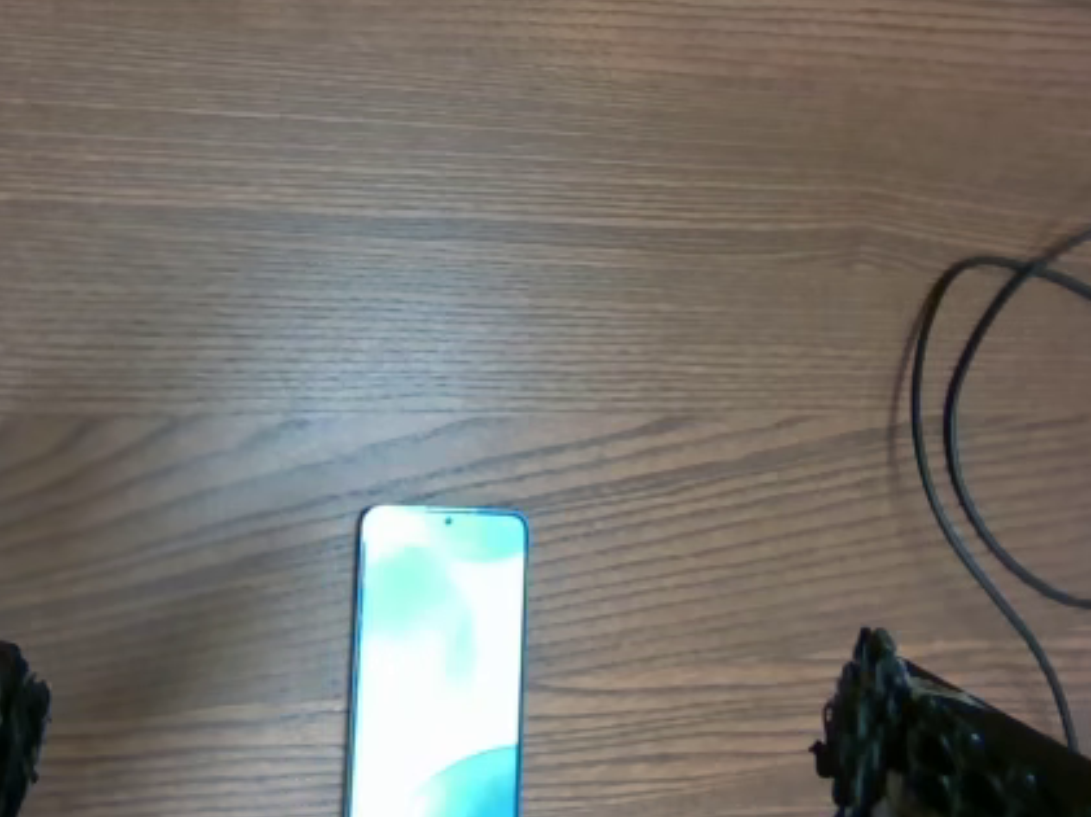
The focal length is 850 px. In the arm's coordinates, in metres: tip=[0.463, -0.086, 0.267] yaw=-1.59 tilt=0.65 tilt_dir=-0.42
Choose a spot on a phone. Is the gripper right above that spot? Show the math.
Phone: at (441, 556)
Where the gripper would land: (262, 555)
Error right in the picture: about 0.075 m
Error up in the picture: about -0.001 m
Picture right, in the arm's axes = (cos(yaw), sin(yaw)) = (cos(-1.59), sin(-1.59)) = (-0.019, -1.000)
Picture up, in the arm's axes = (-sin(yaw), cos(yaw)) = (1.000, -0.019)
Move = error right * picture right + error up * picture up = 0.075 * (-0.019, -1.000) + (-0.001) * (1.000, -0.019) = (-0.002, -0.075) m
Target = tip + move = (0.463, -0.086) + (-0.002, -0.075) = (0.461, -0.161) m
Distance to move = sqrt((-0.002)^2 + (-0.075)^2) = 0.075 m
Lined up (within 0.02 m)? 0.075 >= 0.02, so no
